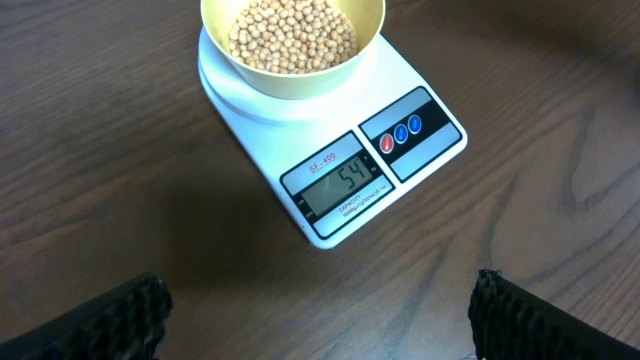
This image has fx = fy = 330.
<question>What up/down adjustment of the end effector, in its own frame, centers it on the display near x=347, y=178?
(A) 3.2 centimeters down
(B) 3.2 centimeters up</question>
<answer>A</answer>
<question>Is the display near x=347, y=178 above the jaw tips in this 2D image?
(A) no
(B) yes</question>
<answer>B</answer>
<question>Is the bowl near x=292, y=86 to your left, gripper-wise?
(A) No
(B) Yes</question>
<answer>B</answer>
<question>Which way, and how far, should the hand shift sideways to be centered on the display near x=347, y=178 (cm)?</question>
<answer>1.9 centimeters to the right.</answer>
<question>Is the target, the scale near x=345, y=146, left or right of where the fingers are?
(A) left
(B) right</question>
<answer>B</answer>
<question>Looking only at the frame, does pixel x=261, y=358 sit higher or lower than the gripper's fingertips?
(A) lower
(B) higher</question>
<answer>A</answer>
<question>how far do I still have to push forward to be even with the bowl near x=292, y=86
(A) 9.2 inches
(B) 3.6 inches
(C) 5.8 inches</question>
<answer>C</answer>
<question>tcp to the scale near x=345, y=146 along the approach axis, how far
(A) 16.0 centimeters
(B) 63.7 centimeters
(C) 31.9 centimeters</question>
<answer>A</answer>
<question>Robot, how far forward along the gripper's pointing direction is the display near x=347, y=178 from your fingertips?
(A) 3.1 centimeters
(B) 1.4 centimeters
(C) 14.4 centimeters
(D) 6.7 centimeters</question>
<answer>C</answer>
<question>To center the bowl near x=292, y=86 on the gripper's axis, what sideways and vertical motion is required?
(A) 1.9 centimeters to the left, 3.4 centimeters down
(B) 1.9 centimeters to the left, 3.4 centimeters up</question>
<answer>B</answer>
